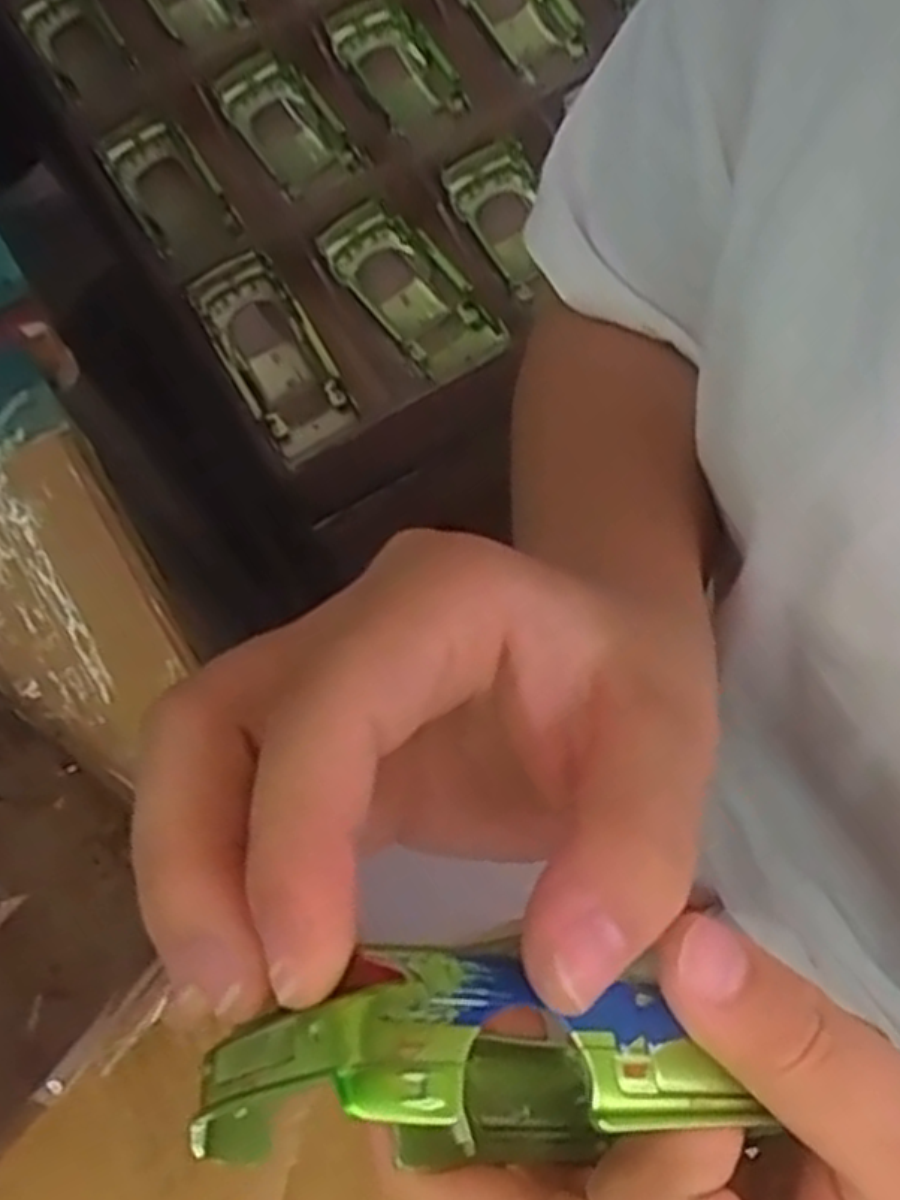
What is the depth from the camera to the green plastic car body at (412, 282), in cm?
63.2
